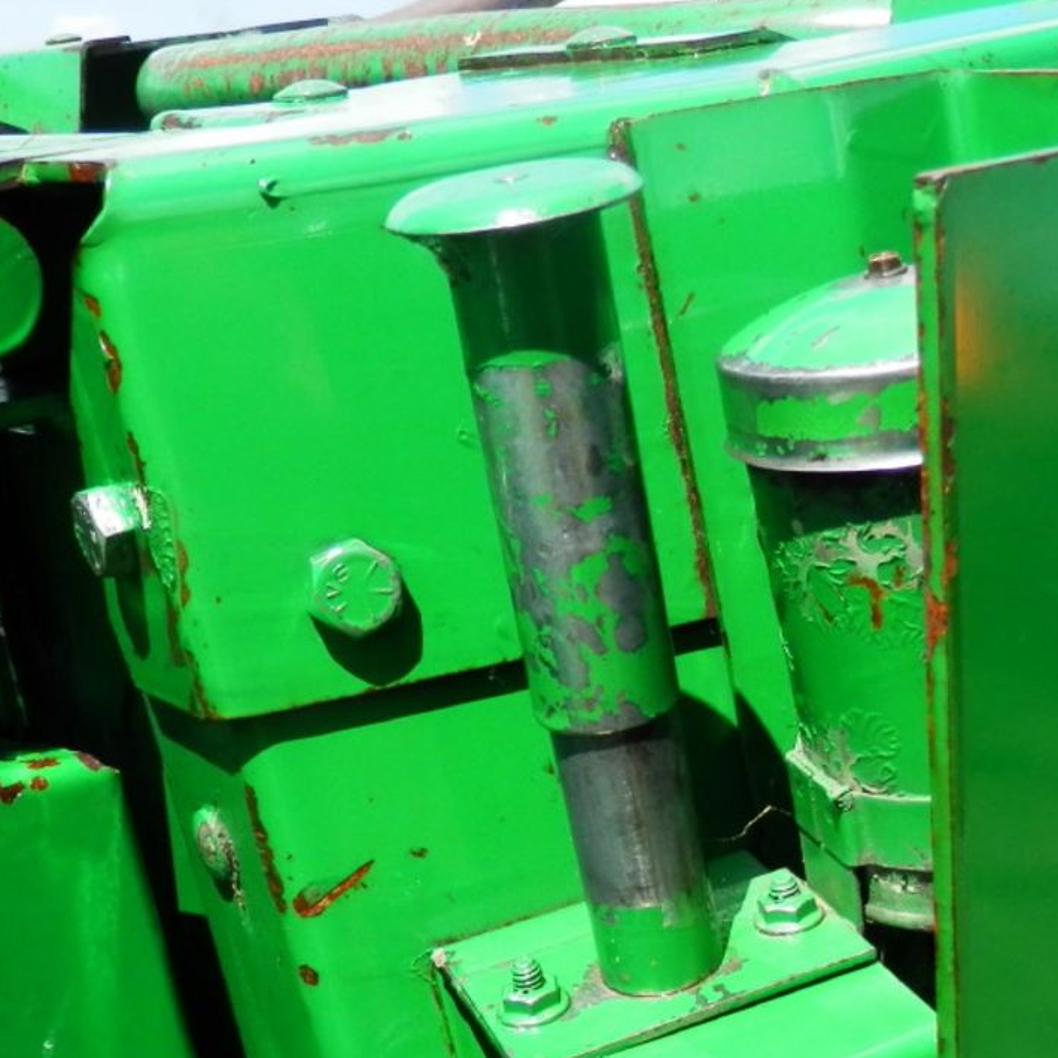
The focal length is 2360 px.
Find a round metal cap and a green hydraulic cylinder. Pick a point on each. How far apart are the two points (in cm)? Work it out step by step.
Round metal cap: pixel (511, 197), depth ~ 56.2 cm
Green hydraulic cylinder: pixel (578, 546), depth ~ 59.3 cm
Offset in the image plane ~ 8.1 cm
Depth offset = 59.3 - 56.2 = 3.1 cm
Straight-line distance = sqrt(offset in the image plane**2 + depth offset**2) = sqrt(8.1**2 + 3.1**2) = 8.7 cm
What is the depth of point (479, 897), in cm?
69.7
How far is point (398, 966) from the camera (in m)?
0.686
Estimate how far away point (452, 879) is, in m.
0.691
